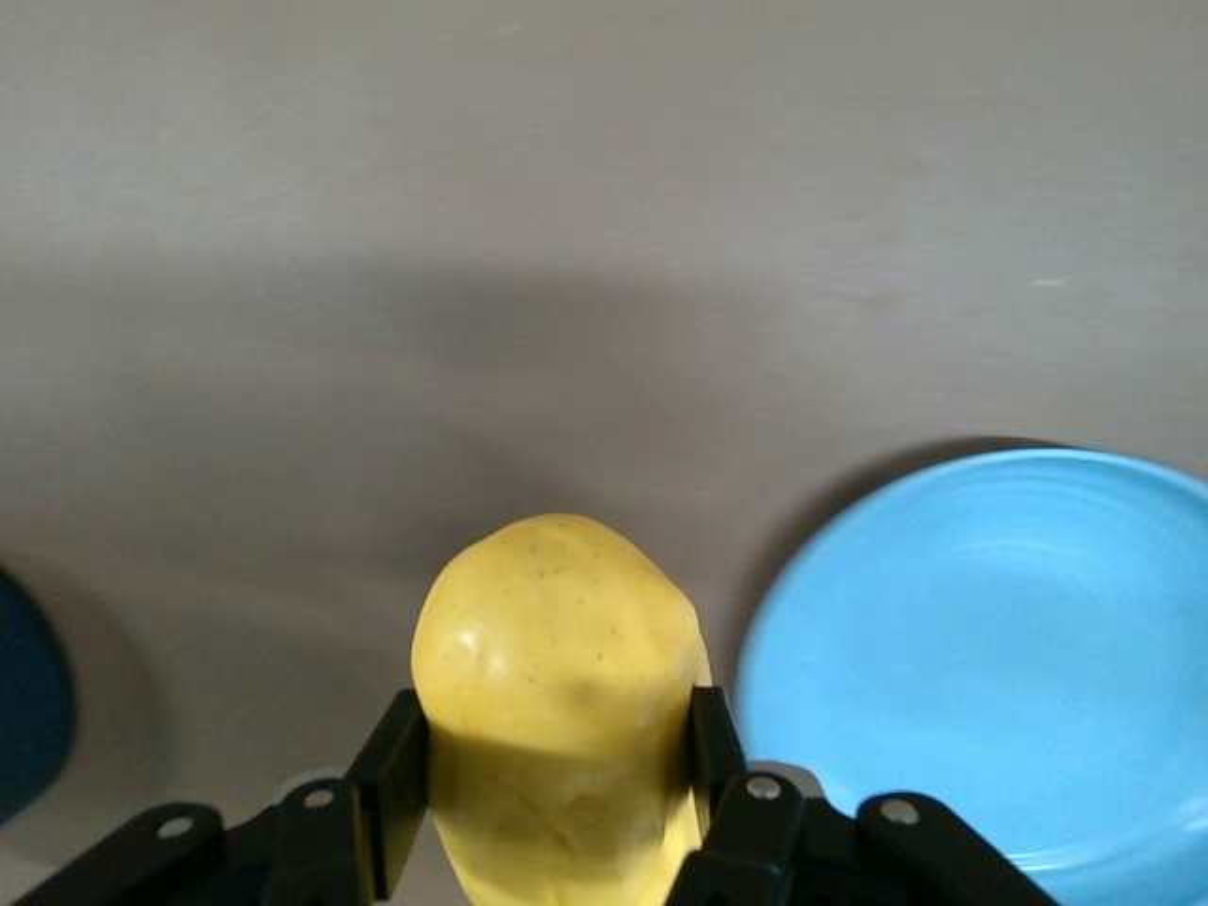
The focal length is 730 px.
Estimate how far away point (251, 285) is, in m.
0.299
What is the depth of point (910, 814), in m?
0.103
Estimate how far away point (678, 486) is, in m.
0.289
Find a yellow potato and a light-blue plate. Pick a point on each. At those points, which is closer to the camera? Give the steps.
Yellow potato: at (559, 659), depth: about 12.9 cm
Light-blue plate: at (984, 642), depth: about 27.6 cm
Compare the depths: 12.9 < 27.6
Closer to the camera: yellow potato
